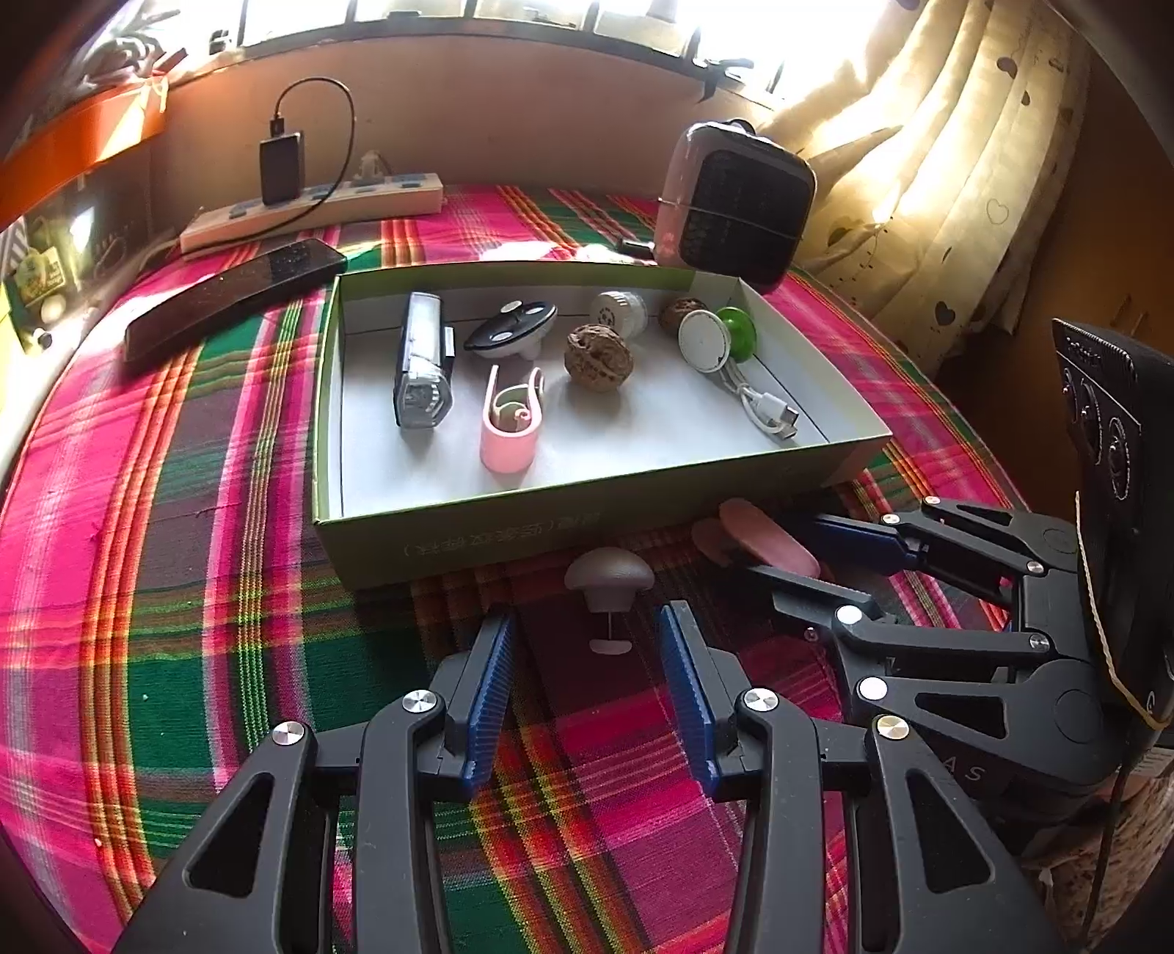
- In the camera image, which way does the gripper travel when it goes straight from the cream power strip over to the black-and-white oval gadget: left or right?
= right
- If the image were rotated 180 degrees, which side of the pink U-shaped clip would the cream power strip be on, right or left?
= right
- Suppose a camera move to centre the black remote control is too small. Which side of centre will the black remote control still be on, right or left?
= left
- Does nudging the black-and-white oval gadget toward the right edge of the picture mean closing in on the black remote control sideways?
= no
